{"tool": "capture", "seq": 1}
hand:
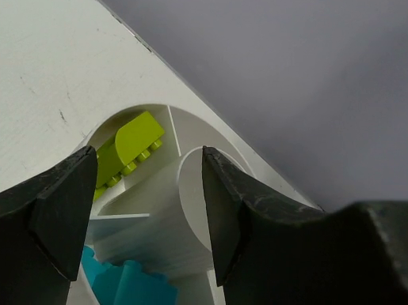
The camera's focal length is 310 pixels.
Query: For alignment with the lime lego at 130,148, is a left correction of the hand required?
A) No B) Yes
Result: B)
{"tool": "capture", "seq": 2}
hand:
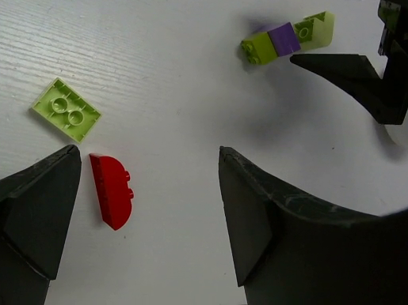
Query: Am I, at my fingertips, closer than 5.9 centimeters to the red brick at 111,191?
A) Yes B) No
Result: B)
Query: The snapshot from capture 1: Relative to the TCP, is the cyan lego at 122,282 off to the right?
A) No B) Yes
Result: A)
